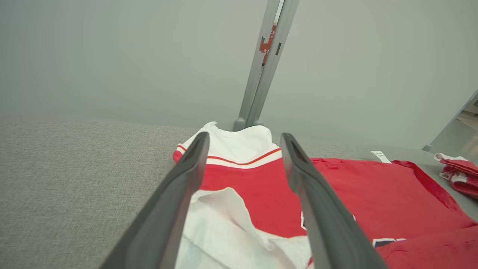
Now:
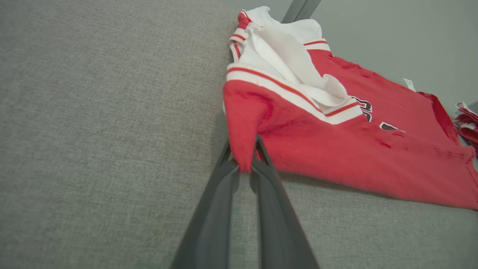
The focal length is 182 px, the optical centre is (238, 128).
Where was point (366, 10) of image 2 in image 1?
[311, 85]
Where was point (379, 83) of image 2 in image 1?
[350, 171]
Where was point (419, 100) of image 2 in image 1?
[398, 172]
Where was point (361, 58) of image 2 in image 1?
[324, 122]
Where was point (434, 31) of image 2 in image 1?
[378, 85]
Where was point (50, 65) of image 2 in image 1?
out of view
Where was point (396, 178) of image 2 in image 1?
out of view
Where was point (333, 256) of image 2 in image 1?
out of view
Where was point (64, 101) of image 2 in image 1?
out of view
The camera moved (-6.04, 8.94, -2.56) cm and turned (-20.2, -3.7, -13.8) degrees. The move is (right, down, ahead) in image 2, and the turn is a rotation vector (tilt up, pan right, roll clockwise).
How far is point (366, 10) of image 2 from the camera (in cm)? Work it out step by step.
Same point in image 1: (311, 85)
Lens distortion: too large to triangulate
Depth by eye ~ 53.5 cm
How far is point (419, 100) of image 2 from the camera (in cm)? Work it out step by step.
Same point in image 1: (398, 172)
Lens distortion: too large to triangulate
Depth by eye ~ 32.1 cm
